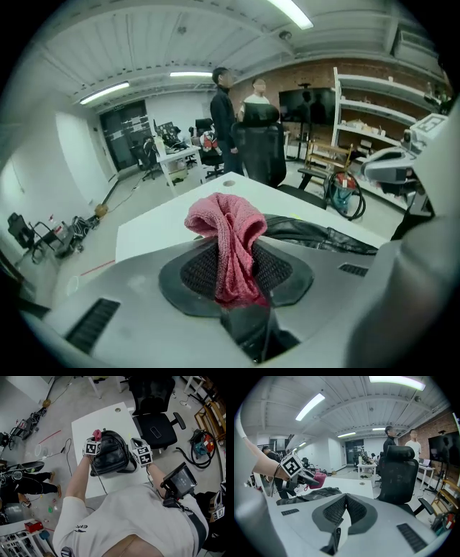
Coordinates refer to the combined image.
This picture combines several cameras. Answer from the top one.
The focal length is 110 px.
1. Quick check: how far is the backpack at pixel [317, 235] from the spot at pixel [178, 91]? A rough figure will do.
That's roughly 16 ft.
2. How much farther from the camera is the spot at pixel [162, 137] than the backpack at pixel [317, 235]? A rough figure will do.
I'd say 3 ft.
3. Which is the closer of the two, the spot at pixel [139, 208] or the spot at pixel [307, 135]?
That's the spot at pixel [139, 208].
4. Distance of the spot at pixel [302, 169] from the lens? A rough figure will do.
Approximately 3 ft.
